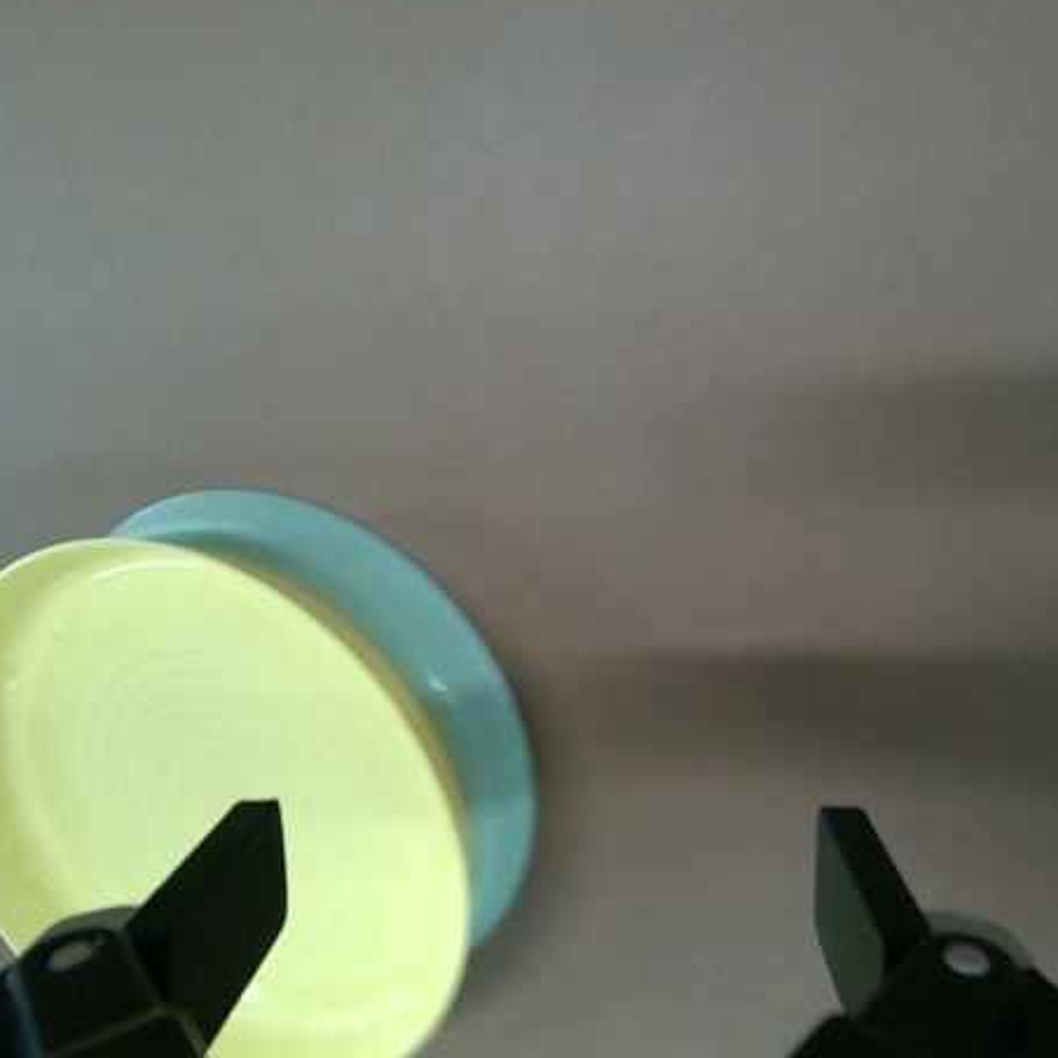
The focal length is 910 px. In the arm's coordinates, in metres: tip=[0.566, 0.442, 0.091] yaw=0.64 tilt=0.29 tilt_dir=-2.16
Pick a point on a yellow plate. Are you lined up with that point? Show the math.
Yellow plate: at (129, 689)
Where the gripper would land: (673, 641)
Offset right in the image ≈ -0.171 m
Offset up in the image ≈ -0.024 m
Image right, in the arm's axes = (cos(yaw), sin(yaw)) = (cos(0.64), sin(0.64)) = (0.802, 0.597)
Image up, in the arm's axes = (-sin(yaw), cos(yaw)) = (-0.597, 0.802)
Move = offset right × image right + offset up × image up = -0.171 × (0.802, 0.597) + (-0.024) × (-0.597, 0.802) = (-0.123, -0.121) m
New position = tip + move = (0.566, 0.442) + (-0.123, -0.121) = (0.443, 0.321) m
Length of the move = √((-0.123)² + (-0.121)²) = 0.173 m
Lined up (within 0.02 m)? 0.173 ≥ 0.02, so no
